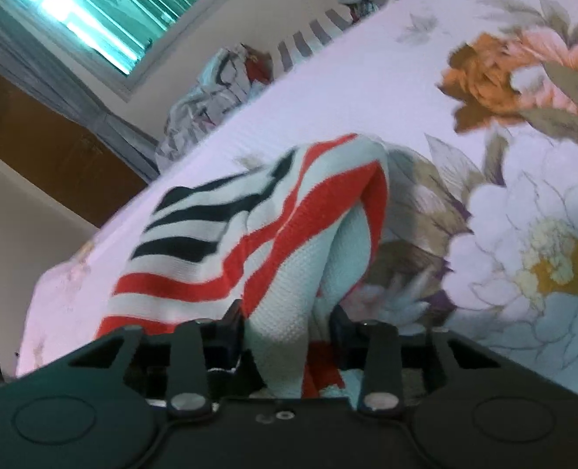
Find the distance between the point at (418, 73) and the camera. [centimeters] 24.0 centimeters
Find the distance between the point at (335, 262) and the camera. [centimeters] 12.5 centimeters
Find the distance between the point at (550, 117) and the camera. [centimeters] 14.1 centimeters
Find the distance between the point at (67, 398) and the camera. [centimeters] 4.9 centimeters
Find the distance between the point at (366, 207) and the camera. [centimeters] 13.0 centimeters
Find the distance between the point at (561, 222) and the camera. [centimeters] 11.8 centimeters
